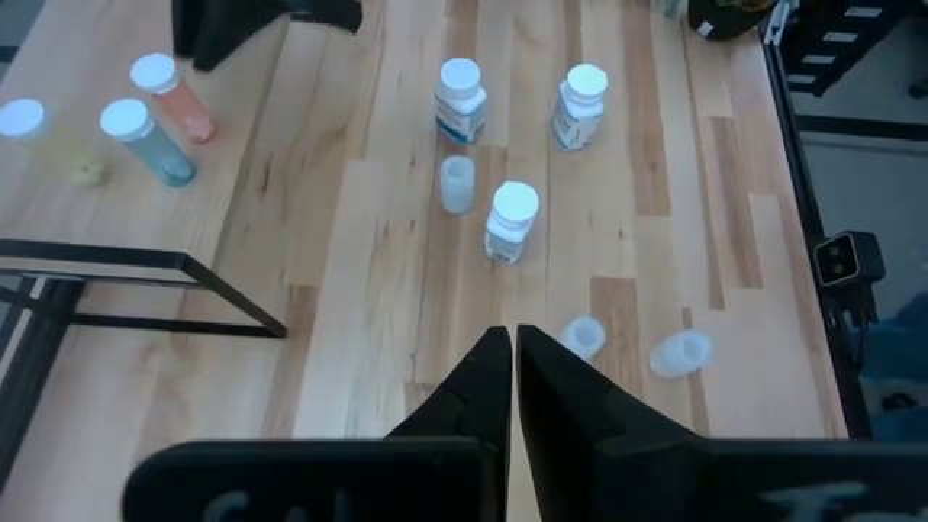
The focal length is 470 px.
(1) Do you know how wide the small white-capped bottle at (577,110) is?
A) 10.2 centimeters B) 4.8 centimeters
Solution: B)
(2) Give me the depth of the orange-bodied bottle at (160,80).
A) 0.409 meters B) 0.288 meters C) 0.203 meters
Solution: B)
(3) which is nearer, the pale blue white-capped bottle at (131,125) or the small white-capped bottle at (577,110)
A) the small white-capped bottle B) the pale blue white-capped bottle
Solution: B)
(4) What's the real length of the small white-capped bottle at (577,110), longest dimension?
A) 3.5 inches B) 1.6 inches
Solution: A)
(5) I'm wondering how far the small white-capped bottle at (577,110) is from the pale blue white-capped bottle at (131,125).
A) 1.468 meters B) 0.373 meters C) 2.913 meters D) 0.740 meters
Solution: B)
